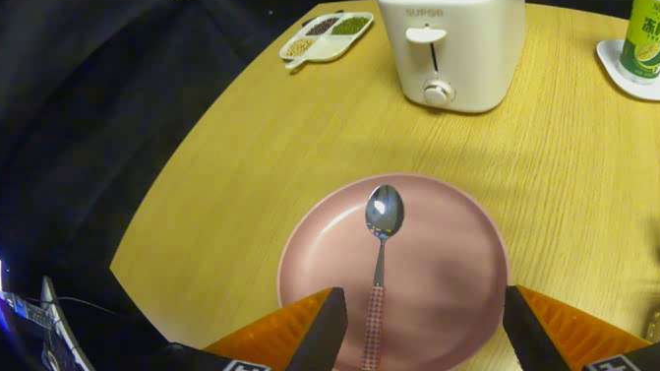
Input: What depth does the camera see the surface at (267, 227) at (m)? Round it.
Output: around 0.35 m
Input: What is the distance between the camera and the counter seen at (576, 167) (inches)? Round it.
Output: around 9 in
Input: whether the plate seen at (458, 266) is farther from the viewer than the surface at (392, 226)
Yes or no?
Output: no
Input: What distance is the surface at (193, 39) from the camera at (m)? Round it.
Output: around 0.86 m
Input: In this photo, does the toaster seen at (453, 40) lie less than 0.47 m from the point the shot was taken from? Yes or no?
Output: yes
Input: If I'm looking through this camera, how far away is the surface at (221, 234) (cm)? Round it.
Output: around 38 cm
